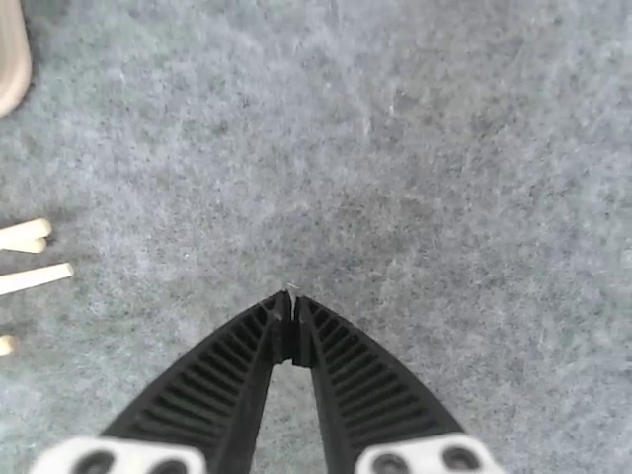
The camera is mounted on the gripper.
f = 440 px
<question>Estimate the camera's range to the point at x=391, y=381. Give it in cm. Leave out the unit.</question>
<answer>9.4</answer>
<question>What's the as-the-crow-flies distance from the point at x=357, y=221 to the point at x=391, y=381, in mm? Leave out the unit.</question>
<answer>67</answer>
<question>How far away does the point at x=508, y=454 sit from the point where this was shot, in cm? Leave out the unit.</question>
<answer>15.6</answer>
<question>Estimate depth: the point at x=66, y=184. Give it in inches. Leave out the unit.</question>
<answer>5.6</answer>
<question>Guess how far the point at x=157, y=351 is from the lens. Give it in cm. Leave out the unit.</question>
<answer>14.5</answer>
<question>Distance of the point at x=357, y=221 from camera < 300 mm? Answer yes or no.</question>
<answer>yes</answer>
